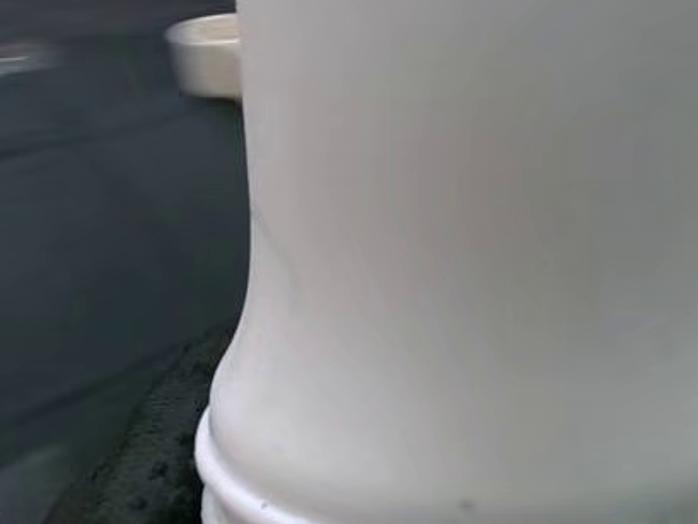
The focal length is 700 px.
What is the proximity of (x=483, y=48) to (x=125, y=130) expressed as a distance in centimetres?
41.7

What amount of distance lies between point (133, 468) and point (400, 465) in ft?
0.081

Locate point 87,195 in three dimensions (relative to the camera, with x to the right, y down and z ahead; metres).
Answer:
(-0.140, -0.035, 0.386)

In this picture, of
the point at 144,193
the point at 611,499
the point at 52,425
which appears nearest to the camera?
the point at 611,499

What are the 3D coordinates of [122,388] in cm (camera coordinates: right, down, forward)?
(-8.7, 4.9, 27.3)

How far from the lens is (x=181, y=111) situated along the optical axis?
46.1cm

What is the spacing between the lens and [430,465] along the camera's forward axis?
0.054 m

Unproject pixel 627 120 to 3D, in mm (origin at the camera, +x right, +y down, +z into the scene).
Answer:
(24, -12, 59)

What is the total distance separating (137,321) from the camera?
0.303 meters

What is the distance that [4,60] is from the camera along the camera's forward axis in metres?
0.547

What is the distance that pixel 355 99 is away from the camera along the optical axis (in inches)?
2.33

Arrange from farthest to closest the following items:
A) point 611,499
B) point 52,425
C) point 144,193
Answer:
point 144,193 → point 52,425 → point 611,499

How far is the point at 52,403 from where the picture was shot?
269mm

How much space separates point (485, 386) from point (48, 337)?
0.280 m

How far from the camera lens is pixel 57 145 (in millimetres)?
432

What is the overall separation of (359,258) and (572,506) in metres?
0.026

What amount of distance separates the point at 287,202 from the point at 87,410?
232 millimetres

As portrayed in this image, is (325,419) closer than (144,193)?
Yes

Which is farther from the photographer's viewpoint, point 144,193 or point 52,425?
point 144,193

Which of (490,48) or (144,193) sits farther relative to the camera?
(144,193)

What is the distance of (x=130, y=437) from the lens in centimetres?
6.5

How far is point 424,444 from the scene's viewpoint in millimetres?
54
